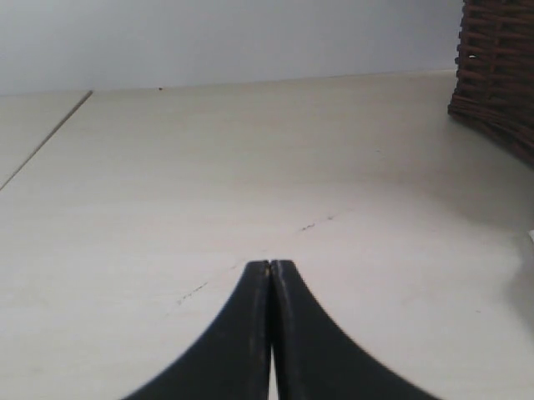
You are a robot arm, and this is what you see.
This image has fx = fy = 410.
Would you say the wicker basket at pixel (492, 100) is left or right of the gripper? right
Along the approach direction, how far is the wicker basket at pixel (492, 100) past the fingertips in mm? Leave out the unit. 344
